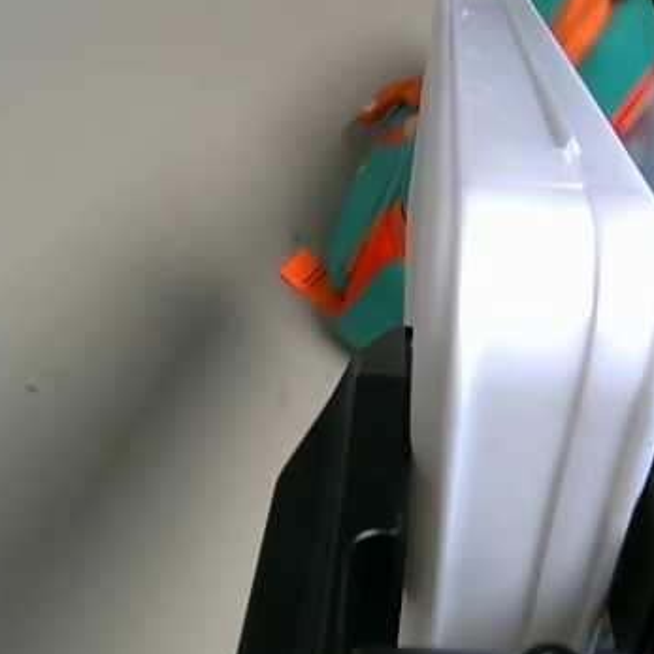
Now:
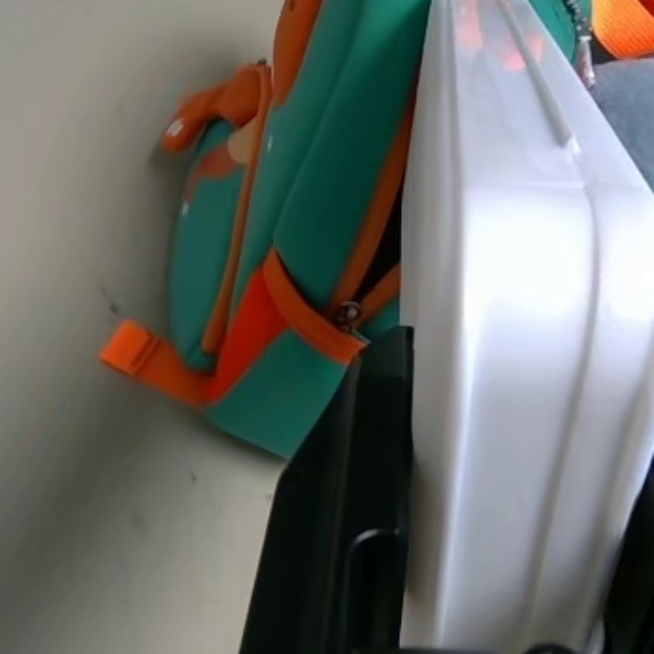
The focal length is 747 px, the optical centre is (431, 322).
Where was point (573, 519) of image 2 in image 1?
moved
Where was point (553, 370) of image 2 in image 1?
moved
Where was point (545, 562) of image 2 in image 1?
moved
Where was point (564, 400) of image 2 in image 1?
moved
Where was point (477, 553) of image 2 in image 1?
moved
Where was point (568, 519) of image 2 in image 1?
moved
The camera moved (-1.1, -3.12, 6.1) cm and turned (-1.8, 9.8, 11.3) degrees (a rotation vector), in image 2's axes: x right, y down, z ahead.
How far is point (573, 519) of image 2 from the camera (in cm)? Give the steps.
Same point in image 1: it moved, so can't triangulate
Depth ≈ 8.9 cm
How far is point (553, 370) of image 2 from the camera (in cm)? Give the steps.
Same point in image 1: it moved, so can't triangulate
Depth ≈ 7.9 cm
